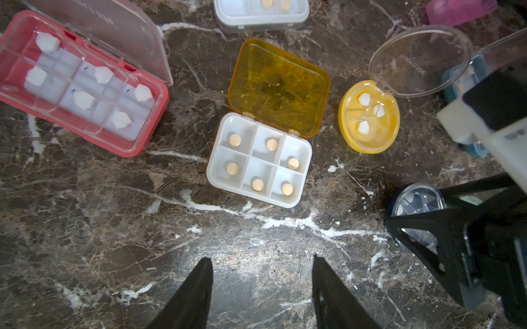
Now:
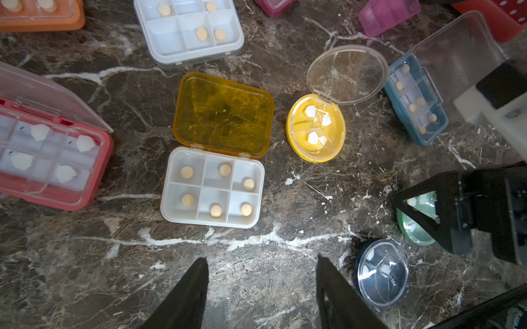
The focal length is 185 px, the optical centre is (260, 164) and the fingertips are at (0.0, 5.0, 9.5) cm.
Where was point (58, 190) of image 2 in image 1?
[111, 135]
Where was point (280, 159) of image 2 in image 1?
[327, 144]
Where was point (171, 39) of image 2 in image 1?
[237, 1]
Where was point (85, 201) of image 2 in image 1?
[137, 151]
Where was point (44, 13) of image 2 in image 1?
out of view
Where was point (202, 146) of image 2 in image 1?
[254, 116]
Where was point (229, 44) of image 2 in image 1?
[293, 14]
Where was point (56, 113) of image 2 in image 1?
[121, 57]
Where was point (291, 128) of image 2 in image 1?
[344, 113]
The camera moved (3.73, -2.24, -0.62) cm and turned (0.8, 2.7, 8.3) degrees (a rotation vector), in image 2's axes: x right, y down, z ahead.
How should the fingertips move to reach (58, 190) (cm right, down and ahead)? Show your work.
In image 1: (111, 135)
Lens distortion: small
Without the rotation = (111, 135) rotated by (-0.8, -2.7, -8.3) degrees = (94, 160)
Disparity in x = 94 - 58 = 36 px
Pixels from centre = 94 - 260 = -166 px
Depth = (focal length · move right - pixels from centre · move ahead) / disparity = (185 · 3.73 - (-166) · (-0.62)) / 36 = (690.05 - 102.92) / 36 = 587.13 / 36 = 16.3 cm
Right of the camera ≈ -18.0 cm
Down from the camera ≈ 2.1 cm
Offset = (right, down, depth) - fingertips = (-18.0, 2.1, 16.3) - (0.0, 5.0, 9.5) = (-18.0, -2.9, 6.8) cm
Would the fingertips close on that exact spot? no
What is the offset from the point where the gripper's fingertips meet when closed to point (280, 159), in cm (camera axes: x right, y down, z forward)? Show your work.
In image 1: (327, 144)
Lens distortion: small
Without the rotation = (327, 144) rotated by (-0.8, -2.7, -8.3) degrees = (314, 138)
Disparity in x = 314 - 280 = 34 px
Pixels from centre = 314 - 260 = 54 px
Depth = (focal length · move right - pixels from centre · move ahead) / disparity = (185 · 3.73 - 54 · (-0.62)) / 34 = (690.05 - (-33.48)) / 34 = 723.53 / 34 = 21.3 cm
Right of the camera = (x - centre x) · depth / focal length = (280 - 260) · 21.3 / 185 = 2.3 cm
Down from the camera = (y - centre y) · depth / focal length = (159 - 164) · 21.3 / 185 = -0.6 cm
Offset = (right, down, depth) - fingertips = (2.3, -0.6, 21.3) - (0.0, 5.0, 9.5) = (2.3, -5.6, 11.8) cm
Would the fingertips close on that exact spot? no
